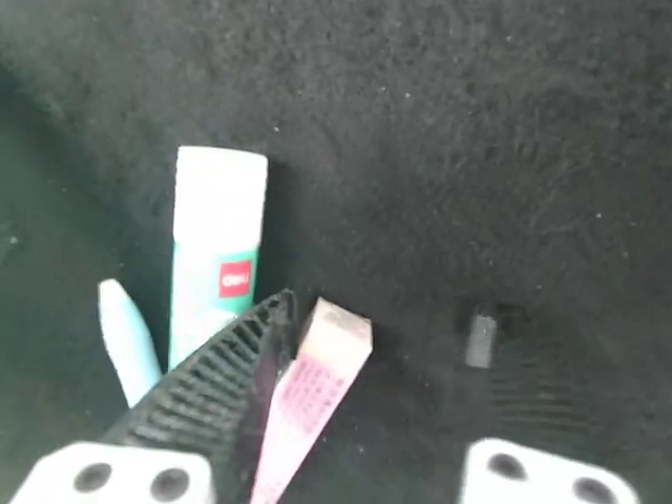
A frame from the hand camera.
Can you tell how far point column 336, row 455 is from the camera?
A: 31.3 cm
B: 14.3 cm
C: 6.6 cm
B
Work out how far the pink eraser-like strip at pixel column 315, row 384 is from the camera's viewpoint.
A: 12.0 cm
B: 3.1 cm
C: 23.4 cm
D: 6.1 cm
A
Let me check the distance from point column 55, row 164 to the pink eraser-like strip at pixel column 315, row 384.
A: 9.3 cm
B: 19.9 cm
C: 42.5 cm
A
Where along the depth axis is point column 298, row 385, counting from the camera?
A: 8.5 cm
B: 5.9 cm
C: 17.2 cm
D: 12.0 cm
D
